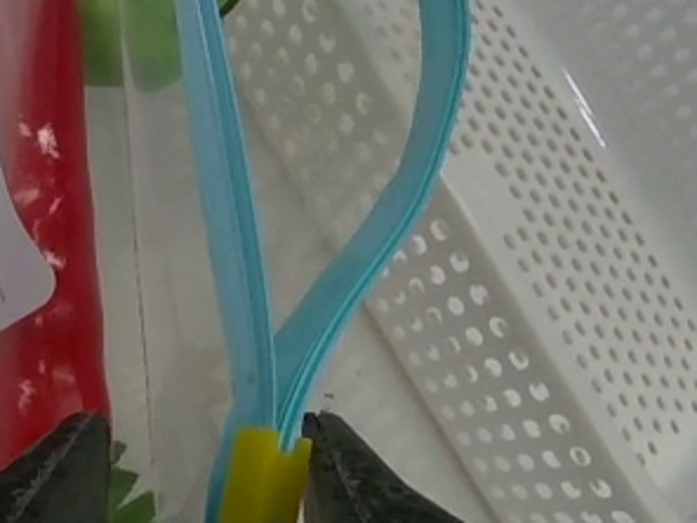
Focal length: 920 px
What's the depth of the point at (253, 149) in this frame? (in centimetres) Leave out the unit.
35
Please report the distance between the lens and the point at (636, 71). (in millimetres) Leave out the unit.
467
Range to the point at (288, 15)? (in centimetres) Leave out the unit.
31
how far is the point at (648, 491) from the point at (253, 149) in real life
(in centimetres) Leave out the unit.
18
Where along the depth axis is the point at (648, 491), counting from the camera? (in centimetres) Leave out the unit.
27
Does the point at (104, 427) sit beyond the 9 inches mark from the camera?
no
